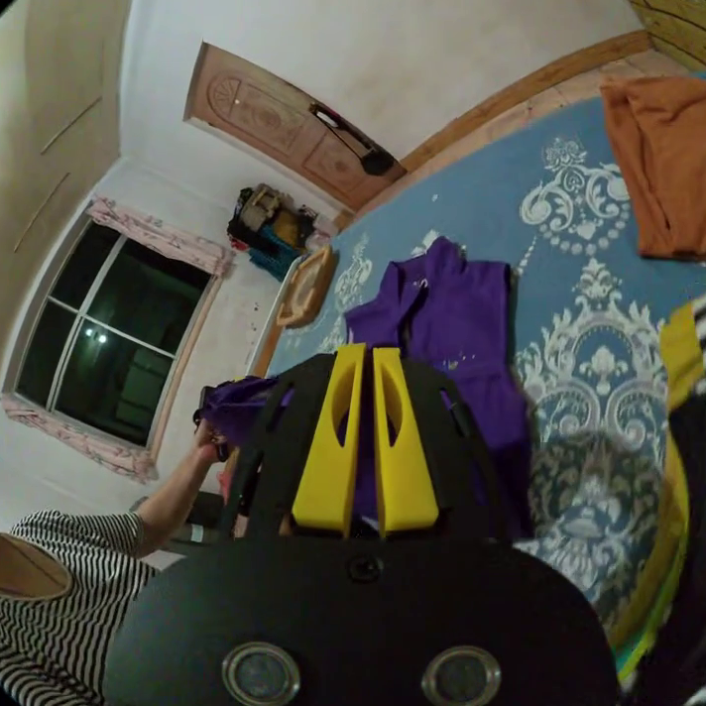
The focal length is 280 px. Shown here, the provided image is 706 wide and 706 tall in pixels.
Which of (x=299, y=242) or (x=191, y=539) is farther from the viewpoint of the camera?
(x=299, y=242)

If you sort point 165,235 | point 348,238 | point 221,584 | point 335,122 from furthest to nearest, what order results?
point 165,235 → point 335,122 → point 348,238 → point 221,584

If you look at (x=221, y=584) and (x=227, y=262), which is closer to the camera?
(x=221, y=584)

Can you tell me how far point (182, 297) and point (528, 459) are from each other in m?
3.908

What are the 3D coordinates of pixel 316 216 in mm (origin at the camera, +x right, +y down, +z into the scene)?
(-459, -1702, 3240)

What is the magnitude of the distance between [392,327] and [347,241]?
717 mm

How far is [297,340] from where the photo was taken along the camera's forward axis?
1220 millimetres

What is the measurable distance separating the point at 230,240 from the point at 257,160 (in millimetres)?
1166

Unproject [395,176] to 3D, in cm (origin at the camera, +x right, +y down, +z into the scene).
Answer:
(41.2, -177.3, 245.5)

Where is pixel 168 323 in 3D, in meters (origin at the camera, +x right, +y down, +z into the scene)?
(-2.378, -0.380, 3.127)

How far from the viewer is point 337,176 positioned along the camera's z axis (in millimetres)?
2714

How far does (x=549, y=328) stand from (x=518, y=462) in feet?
0.651

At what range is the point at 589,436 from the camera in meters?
0.252

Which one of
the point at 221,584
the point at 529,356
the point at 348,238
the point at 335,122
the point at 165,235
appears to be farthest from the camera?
the point at 165,235

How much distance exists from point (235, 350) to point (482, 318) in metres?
3.331

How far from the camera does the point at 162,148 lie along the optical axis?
7.925 ft

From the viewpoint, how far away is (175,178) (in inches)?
114.28

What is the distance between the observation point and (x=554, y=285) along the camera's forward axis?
36.2 cm

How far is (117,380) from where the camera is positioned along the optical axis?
275.2cm

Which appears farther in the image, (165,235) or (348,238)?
(165,235)

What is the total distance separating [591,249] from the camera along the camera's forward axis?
31.8 cm

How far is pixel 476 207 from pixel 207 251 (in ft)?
11.442

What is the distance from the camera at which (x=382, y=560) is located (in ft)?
0.151
